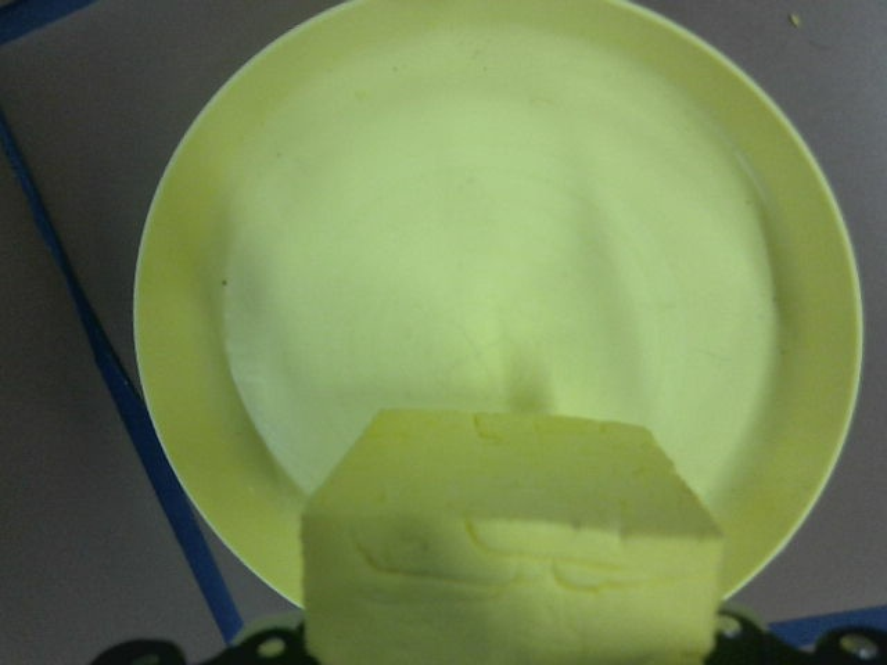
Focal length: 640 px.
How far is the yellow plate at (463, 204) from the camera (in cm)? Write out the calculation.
Actual size ~ 19.6 cm
Edges: (135, 305), (859, 291)
Apparent size = sqrt((859 - 135)**2 + (305 - 291)**2) = 724 px
Distance = focal length * actual size / apparent size = 640 * 19.6 / 724 = 17.3 cm
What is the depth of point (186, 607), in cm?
23.6
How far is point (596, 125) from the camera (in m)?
0.167
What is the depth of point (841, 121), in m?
0.161
